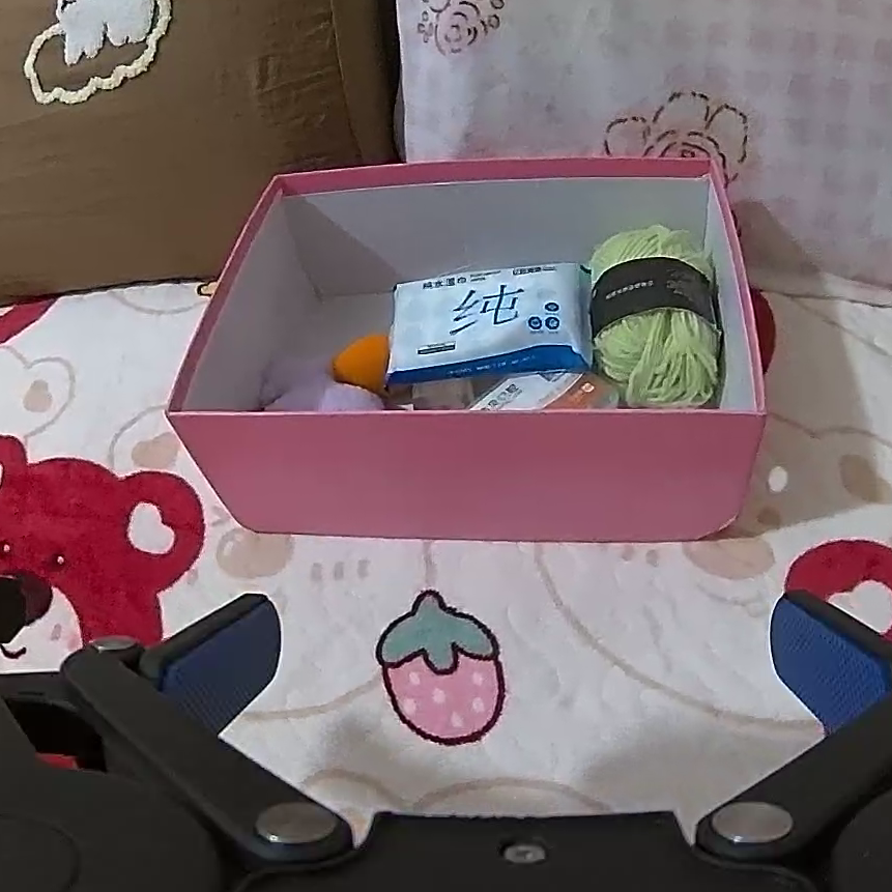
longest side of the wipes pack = 12 centimetres
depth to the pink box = 37 centimetres
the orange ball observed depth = 46 centimetres
